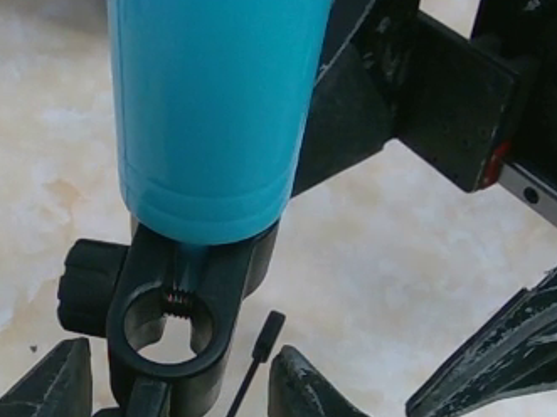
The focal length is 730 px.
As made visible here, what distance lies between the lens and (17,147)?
385 mm

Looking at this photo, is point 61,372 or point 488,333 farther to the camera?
point 488,333

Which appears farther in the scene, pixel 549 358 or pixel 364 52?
pixel 364 52

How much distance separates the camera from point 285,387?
11.9 centimetres

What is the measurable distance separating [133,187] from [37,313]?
0.235m

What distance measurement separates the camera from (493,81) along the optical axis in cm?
23.5

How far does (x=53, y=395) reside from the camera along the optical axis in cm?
10.3

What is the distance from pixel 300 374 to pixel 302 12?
0.186 ft

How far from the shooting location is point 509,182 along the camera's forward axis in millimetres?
256

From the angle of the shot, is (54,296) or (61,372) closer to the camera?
(61,372)

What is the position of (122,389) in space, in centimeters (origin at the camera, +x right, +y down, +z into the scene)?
(-2.7, 3.1, 11.9)

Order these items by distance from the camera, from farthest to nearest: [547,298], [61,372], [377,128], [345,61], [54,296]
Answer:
[54,296]
[377,128]
[345,61]
[547,298]
[61,372]

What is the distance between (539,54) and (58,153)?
0.251m

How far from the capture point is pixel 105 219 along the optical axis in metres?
0.372

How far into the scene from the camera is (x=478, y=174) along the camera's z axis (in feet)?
0.828

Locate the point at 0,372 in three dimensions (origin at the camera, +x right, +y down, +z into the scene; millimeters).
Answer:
(-127, 75, 314)

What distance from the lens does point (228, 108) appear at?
0.110m

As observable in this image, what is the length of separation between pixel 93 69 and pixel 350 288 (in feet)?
0.646

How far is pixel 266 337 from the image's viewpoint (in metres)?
0.354

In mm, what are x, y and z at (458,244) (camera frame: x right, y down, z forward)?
(97, 21, 417)

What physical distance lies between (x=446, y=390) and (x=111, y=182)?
0.804ft

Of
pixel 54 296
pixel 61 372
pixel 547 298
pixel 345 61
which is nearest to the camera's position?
pixel 61 372

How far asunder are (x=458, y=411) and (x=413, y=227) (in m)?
0.228
